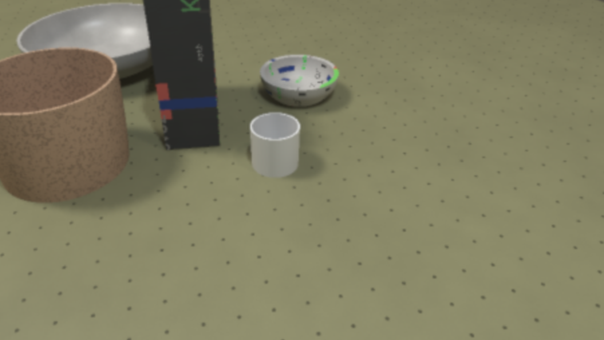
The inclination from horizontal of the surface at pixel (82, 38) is 35°.
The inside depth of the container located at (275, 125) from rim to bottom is 2.4 centimetres.
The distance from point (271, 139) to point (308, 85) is 12.0 centimetres.
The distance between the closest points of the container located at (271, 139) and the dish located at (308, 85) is 4.8 centimetres.
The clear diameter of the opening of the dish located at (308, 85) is 5.5 centimetres.
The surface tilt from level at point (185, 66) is 90°.
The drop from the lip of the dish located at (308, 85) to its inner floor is 1.6 centimetres.
